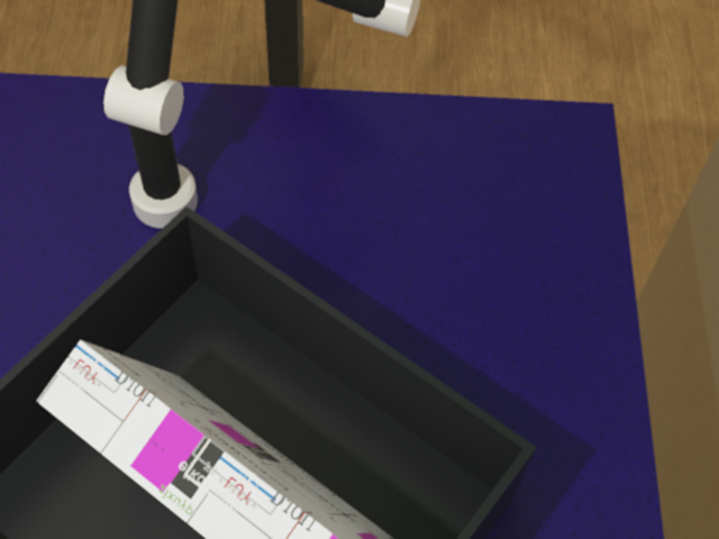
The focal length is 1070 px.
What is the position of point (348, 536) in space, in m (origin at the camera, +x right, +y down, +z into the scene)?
(-0.008, 0.201, 0.806)

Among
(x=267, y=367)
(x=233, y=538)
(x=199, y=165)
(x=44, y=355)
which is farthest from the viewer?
(x=199, y=165)

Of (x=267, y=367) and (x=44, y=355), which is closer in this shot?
(x=44, y=355)

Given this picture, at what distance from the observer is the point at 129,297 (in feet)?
3.349

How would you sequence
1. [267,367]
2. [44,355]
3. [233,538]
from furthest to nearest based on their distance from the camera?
[267,367] → [44,355] → [233,538]

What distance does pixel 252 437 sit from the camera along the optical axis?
972 millimetres

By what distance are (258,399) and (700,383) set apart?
61.6 centimetres

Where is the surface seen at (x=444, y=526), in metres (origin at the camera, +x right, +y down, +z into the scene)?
(0.078, 0.237, 0.991)

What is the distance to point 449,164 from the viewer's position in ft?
4.001

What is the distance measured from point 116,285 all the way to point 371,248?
0.293 meters

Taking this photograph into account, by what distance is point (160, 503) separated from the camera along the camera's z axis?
994 millimetres

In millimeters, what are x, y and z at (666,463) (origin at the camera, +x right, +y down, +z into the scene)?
(426, 269, 1487)

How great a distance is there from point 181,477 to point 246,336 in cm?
30.4

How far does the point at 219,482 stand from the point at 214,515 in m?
0.025

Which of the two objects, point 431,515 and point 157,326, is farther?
point 157,326

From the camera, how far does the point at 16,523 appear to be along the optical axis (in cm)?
97.9

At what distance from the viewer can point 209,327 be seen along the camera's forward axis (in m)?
1.094

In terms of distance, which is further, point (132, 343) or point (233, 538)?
point (132, 343)

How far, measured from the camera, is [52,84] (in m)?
1.263

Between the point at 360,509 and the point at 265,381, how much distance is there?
0.527 feet

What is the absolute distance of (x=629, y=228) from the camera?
223.1 centimetres

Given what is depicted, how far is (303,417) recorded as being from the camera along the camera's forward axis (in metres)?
1.044

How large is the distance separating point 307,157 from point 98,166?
234 mm
